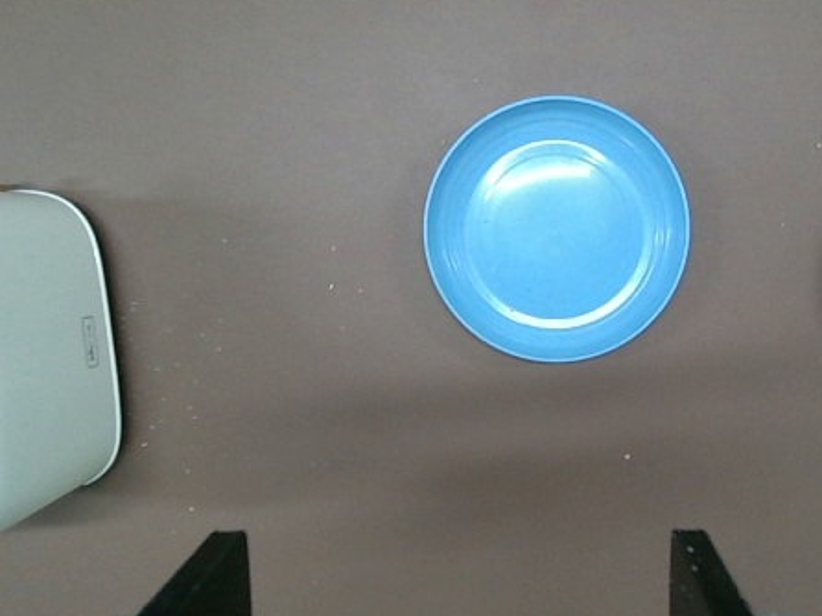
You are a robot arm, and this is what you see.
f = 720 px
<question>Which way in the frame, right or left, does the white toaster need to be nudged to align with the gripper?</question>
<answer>right</answer>
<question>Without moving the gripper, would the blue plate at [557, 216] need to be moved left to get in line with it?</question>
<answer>yep</answer>
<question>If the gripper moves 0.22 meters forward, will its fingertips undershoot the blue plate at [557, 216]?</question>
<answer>yep</answer>
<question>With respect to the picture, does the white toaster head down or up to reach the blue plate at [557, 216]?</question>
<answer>up</answer>
